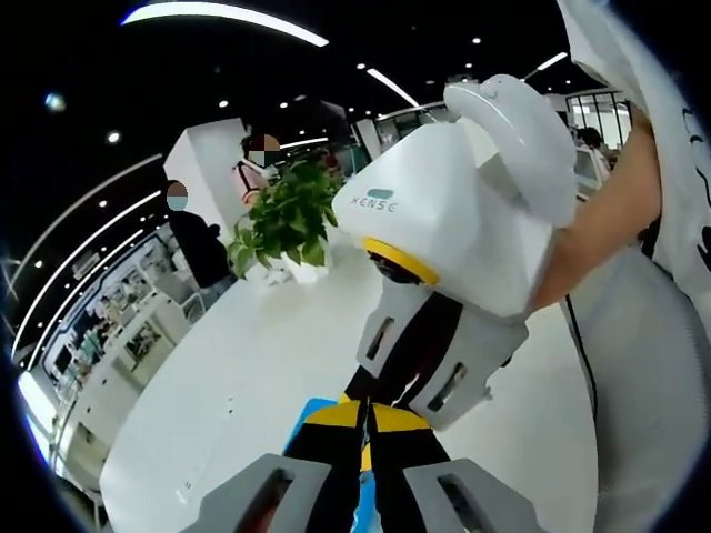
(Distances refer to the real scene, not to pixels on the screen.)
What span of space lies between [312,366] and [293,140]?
17.273 feet

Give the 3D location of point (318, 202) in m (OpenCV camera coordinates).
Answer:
(-0.127, -0.218, 0.561)

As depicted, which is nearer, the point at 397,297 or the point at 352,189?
the point at 352,189

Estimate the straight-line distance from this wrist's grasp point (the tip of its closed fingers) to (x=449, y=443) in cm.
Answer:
19.3

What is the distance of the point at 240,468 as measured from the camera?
10.00 inches

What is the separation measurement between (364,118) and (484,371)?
243.60 inches

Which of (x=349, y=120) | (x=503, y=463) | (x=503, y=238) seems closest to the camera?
(x=503, y=238)

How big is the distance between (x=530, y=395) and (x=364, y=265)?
53.9 cm

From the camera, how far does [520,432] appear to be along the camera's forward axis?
0.640 ft

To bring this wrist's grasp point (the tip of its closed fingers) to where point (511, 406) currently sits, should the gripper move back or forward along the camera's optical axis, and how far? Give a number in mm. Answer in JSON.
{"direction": "forward", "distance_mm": 112}

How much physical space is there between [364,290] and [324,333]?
0.150 m

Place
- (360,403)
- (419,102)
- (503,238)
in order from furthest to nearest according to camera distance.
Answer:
(419,102), (360,403), (503,238)

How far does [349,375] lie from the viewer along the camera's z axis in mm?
370

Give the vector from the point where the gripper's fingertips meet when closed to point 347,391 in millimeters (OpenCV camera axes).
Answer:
(-17, 9, 26)

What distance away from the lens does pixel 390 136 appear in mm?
4887

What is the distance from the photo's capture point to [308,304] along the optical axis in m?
0.603

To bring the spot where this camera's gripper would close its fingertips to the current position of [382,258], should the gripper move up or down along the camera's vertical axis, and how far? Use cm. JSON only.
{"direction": "up", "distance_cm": 6.7}

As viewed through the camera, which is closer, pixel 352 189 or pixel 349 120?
pixel 352 189

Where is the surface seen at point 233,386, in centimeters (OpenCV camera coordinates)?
(-29.6, 21.9, 42.3)

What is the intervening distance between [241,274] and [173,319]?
6.503 ft

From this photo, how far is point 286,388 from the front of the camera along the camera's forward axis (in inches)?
15.17

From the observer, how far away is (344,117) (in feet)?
5.076

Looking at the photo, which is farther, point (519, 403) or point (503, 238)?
point (519, 403)

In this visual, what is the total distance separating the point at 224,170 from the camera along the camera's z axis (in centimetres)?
229.6

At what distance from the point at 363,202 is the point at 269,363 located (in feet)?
1.585

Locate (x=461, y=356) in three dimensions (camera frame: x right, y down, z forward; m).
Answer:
(0.043, 0.031, 0.097)

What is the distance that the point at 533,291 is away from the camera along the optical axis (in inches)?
2.41
